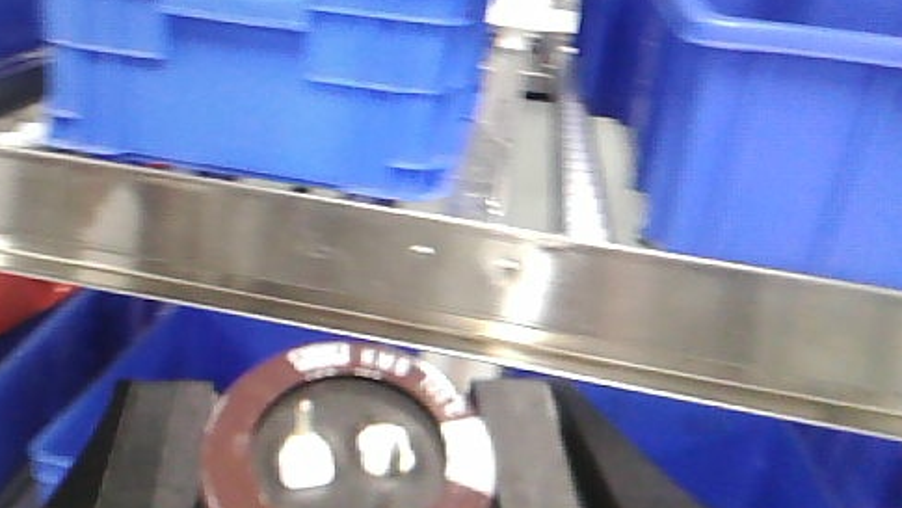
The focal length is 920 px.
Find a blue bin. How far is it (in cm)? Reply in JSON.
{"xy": [285, 51], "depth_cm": 63.6}
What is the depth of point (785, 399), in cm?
60.1
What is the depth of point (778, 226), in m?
0.589
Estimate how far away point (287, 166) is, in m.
0.670
